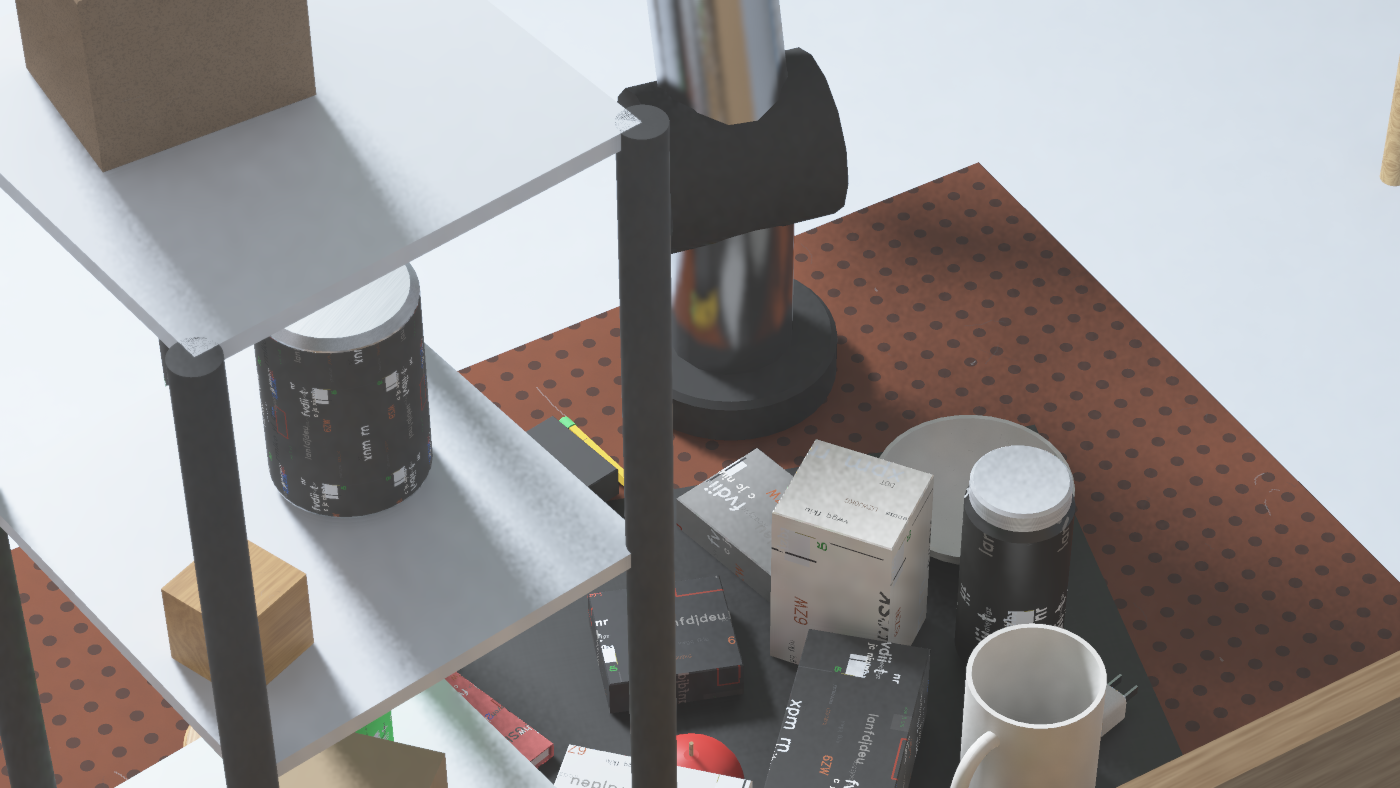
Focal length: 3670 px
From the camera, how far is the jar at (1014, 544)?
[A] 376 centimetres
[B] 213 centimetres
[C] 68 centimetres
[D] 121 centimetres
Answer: [B]
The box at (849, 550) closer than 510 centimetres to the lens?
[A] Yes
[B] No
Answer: [A]
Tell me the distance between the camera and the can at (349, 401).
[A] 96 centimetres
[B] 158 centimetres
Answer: [B]
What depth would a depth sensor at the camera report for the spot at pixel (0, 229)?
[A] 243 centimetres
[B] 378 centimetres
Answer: [B]
